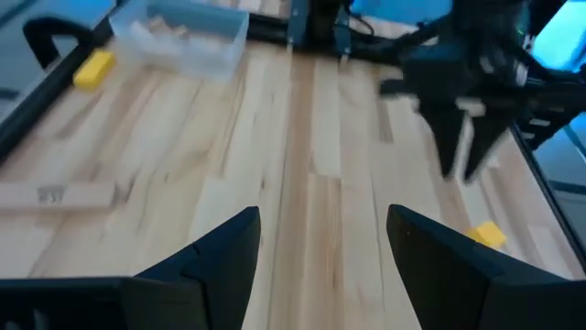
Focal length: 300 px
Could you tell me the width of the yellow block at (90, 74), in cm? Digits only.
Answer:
3.4
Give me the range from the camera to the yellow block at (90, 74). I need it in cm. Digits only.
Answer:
42.8
